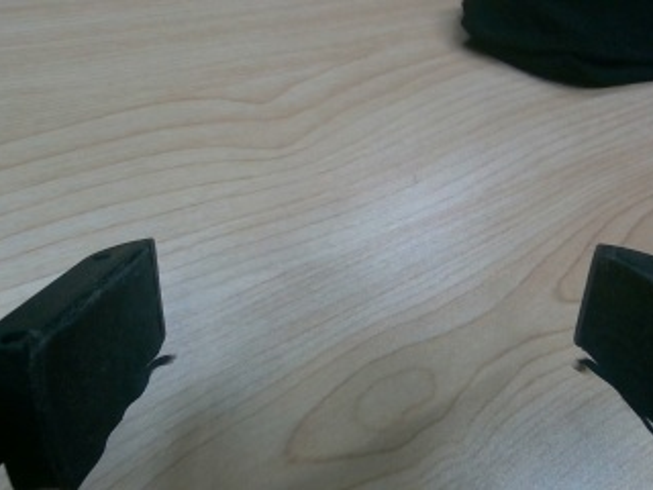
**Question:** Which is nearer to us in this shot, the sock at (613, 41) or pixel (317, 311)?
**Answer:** Pixel (317, 311)

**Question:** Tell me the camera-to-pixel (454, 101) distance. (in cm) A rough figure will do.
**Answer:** Roughly 19 centimeters

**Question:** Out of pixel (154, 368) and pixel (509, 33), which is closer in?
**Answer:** Pixel (154, 368)

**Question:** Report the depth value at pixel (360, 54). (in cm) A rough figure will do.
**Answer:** Roughly 20 centimeters

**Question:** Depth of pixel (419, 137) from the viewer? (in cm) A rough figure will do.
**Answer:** Roughly 18 centimeters

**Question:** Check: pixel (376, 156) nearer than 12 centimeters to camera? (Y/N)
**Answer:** N

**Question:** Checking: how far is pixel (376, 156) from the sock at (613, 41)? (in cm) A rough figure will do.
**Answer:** Roughly 14 centimeters

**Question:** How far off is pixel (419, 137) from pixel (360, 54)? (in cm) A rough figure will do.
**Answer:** Roughly 6 centimeters

